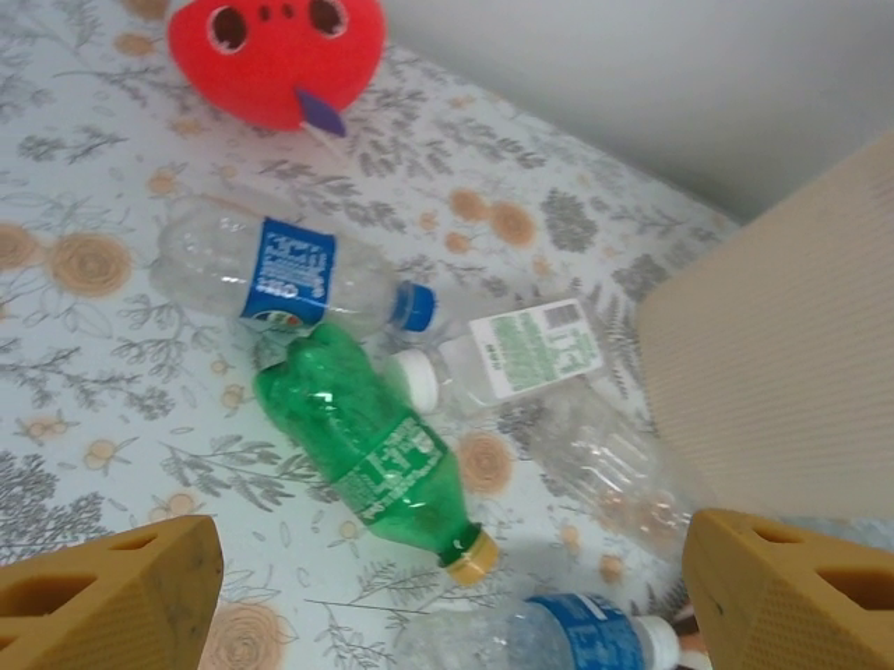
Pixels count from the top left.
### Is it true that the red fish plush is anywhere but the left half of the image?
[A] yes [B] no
[B] no

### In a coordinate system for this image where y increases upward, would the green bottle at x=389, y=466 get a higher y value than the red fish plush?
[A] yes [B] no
[B] no

